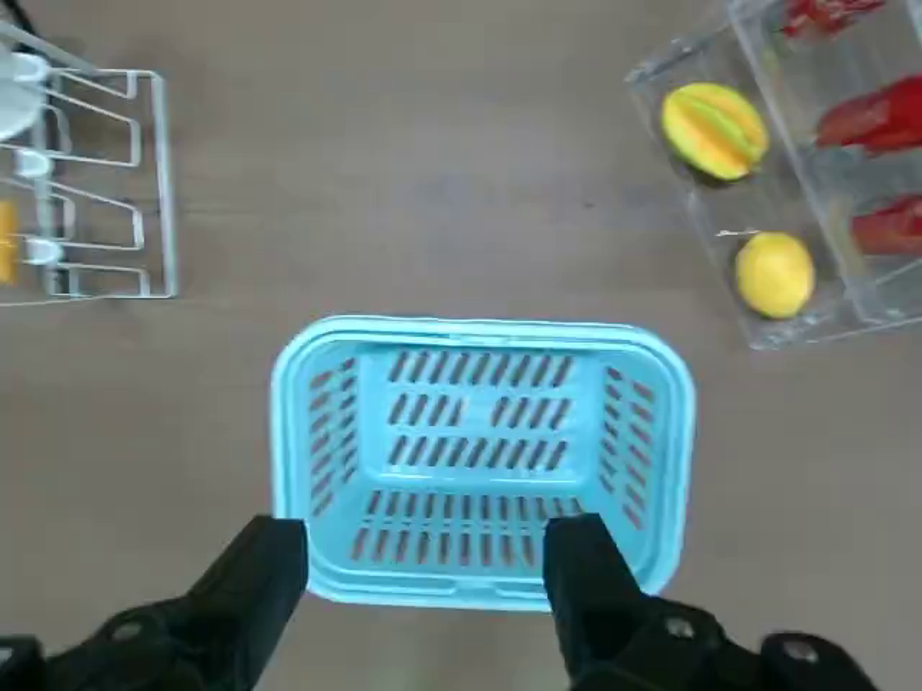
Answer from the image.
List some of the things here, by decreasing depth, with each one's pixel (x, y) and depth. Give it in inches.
1. blue plastic basket: [427, 462]; 24.4 in
2. white wire dish rack: [87, 200]; 23.1 in
3. clear plastic tray: [801, 189]; 22.3 in
4. yellow lemon: [775, 271]; 20.7 in
5. orange plastic object: [9, 249]; 20.2 in
6. red pepper: [888, 120]; 15.6 in

